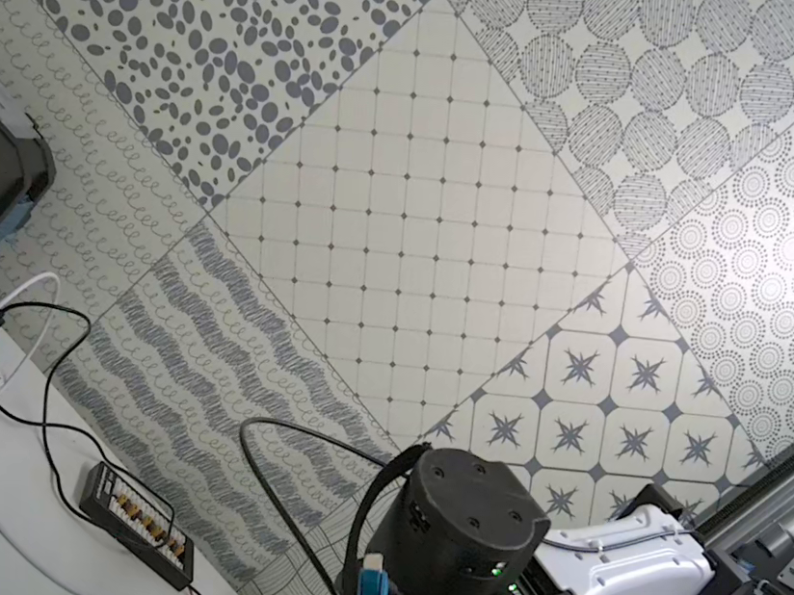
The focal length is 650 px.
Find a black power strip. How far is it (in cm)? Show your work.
Pixel: (115, 501)
Endpoints: (87, 482), (192, 569)
Size in the image = sqrt((192 - 87)^2 + (569 - 482)^2) = 136 px
Physical size ≈ 13.9 cm
Distance = focal length * physical size / size in the image = 650 * 13.9 / 136 = 66.4 cm
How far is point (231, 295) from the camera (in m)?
0.747
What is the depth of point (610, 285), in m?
0.740
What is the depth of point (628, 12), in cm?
68.4
